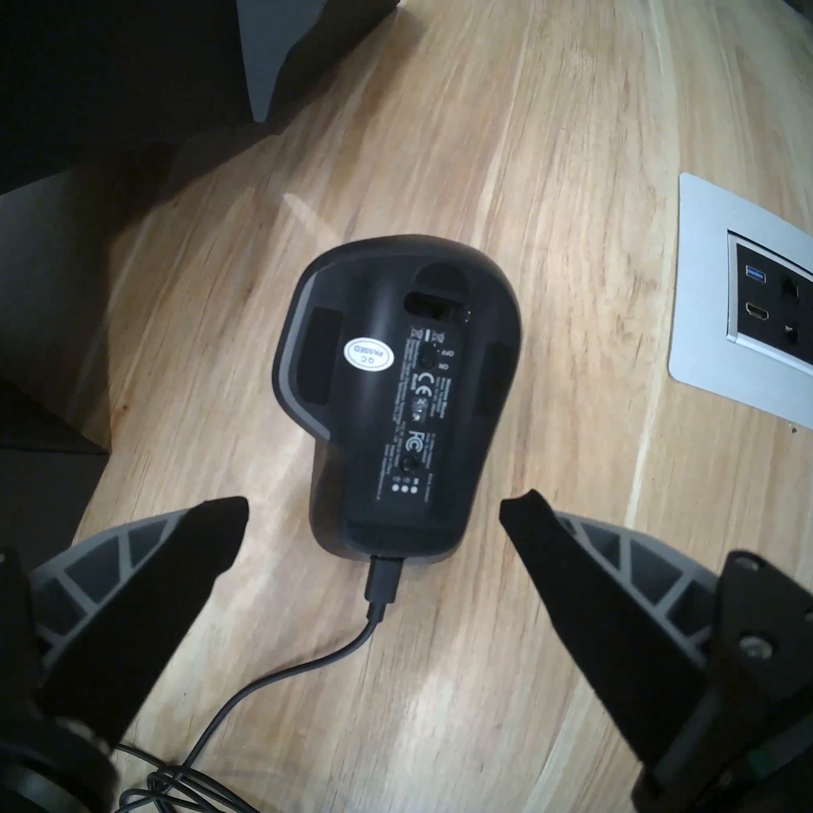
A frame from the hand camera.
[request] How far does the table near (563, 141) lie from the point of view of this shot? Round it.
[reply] Roughly 19 centimetres from the viewpoint.
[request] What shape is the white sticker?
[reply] Oval
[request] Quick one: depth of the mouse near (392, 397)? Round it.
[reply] Depth: 13 centimetres.
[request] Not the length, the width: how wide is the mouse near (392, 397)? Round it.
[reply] About 8 centimetres.
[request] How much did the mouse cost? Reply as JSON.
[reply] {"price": null, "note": "can't tell from the photo"}
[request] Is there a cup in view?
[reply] No, there isn't.
